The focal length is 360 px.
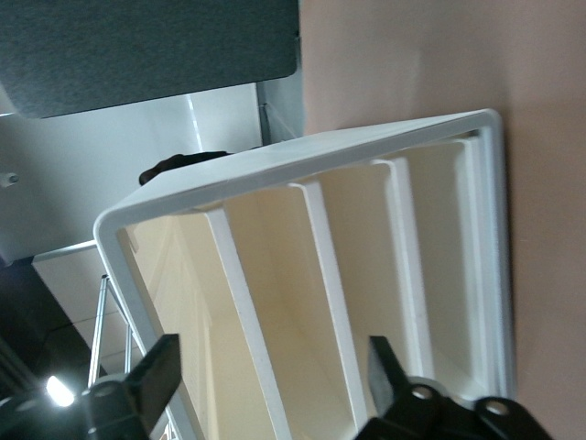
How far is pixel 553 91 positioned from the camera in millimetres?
228

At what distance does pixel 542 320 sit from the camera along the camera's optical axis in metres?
0.281

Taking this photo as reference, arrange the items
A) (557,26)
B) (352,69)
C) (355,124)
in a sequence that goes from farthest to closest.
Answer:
1. (355,124)
2. (352,69)
3. (557,26)

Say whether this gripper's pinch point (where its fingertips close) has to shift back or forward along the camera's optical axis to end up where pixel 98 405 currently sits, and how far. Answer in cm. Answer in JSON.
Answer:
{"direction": "back", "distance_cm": 6.4}

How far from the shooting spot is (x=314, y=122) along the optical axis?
2.168 ft

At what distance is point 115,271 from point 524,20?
30.9 cm

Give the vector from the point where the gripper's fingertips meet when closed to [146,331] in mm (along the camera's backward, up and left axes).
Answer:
(-61, -6, 85)

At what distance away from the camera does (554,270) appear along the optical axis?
0.259 meters

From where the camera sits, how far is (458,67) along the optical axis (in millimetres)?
299

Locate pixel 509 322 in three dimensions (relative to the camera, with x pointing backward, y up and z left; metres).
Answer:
(-0.312, -0.087, -0.190)

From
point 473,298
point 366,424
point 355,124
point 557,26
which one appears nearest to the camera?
point 366,424

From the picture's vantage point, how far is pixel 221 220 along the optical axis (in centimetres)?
22.4

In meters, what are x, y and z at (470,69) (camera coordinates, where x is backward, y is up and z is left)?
(-0.287, 0.126, -0.142)

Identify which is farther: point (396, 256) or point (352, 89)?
point (352, 89)

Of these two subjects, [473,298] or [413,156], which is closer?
[413,156]

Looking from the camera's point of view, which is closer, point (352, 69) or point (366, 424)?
point (366, 424)

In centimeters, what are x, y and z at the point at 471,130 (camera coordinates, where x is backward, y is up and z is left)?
(-25.9, 6.9, -12.9)

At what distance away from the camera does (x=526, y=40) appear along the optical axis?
0.775 feet

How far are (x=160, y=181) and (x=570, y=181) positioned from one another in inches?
13.15

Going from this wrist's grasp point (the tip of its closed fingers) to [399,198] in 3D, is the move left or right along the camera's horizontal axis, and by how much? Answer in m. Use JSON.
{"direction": "right", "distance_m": 0.087}

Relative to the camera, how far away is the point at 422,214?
0.304 metres

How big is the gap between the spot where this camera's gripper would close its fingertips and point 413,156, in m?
0.197

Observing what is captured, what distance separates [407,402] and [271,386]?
169 mm

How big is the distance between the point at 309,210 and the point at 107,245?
12.8cm

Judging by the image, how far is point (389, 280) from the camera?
30.8cm

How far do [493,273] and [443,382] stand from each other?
130 millimetres

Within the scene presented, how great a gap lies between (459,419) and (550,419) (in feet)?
0.915
